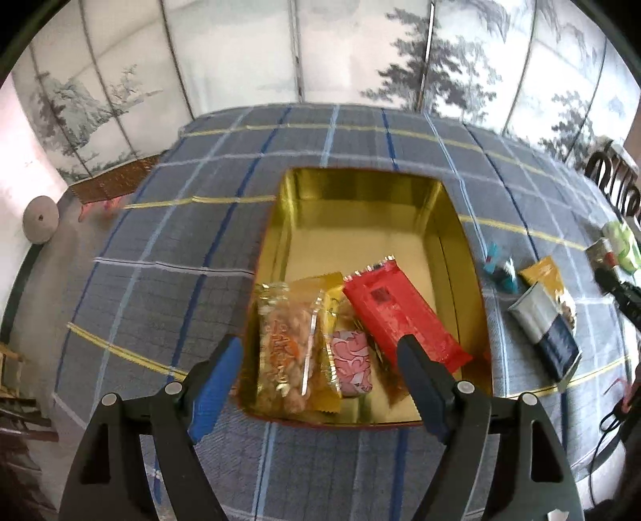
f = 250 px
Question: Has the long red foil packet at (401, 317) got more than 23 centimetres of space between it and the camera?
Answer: No.

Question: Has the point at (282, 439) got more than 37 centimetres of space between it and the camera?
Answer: No.

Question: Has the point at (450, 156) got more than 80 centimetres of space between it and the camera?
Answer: No.

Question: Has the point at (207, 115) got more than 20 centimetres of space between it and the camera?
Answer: Yes.

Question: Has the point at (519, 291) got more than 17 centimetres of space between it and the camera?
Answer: Yes.

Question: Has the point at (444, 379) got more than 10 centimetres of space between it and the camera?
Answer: No.

